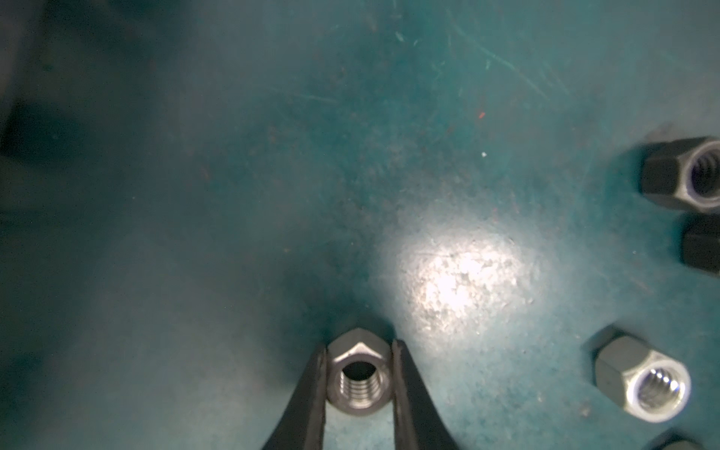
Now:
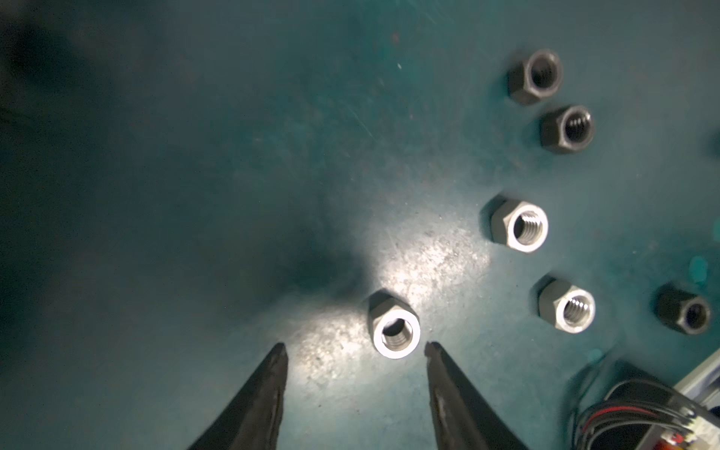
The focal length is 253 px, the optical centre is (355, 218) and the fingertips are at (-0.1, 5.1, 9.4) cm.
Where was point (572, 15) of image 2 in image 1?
out of view
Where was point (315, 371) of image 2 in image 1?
out of view
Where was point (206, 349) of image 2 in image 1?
out of view
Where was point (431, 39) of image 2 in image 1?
[529, 114]
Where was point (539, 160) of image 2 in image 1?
[675, 281]
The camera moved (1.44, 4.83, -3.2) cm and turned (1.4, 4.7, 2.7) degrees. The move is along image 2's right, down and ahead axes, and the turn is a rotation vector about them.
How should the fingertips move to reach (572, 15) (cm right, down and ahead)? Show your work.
Match in image 1: out of view, so can't triangulate
Depth by eye ≈ 13.0 cm
Right of the camera ≈ 11.2 cm
Down from the camera ≈ -9.7 cm
From the fingertips = (right, down, depth) - fingertips = (11.2, -9.7, 13.0) - (-0.1, 5.1, 9.4) = (11.3, -14.8, 3.6) cm
Between the fingers? no
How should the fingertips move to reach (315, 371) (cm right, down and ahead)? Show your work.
Match in image 1: out of view, so can't triangulate
Depth by eye ≈ 13.2 cm
Right of the camera ≈ -2.1 cm
Down from the camera ≈ 7.5 cm
From the fingertips = (right, down, depth) - fingertips = (-2.1, 7.5, 13.2) - (-0.1, 5.1, 9.4) = (-2.0, 2.4, 3.8) cm
Between the fingers? no
